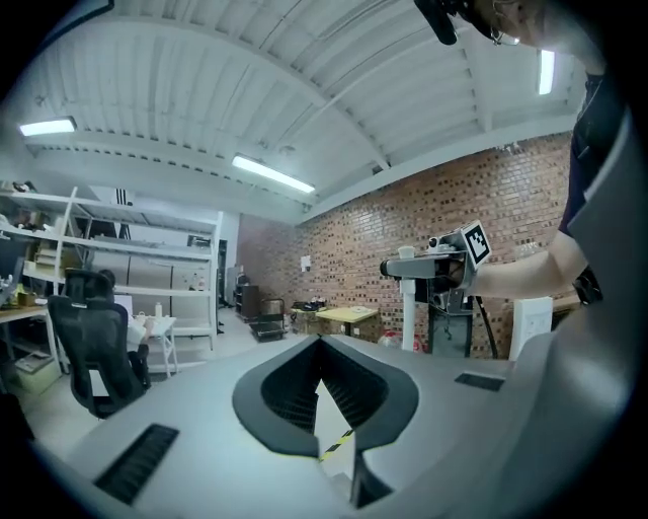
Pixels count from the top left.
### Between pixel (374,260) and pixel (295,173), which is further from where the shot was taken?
pixel (295,173)

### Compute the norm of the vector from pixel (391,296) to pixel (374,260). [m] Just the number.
0.55

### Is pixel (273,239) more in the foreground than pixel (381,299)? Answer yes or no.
no

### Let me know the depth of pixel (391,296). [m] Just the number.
1.82

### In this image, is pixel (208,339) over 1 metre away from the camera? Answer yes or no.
yes

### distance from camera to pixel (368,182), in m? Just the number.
2.24

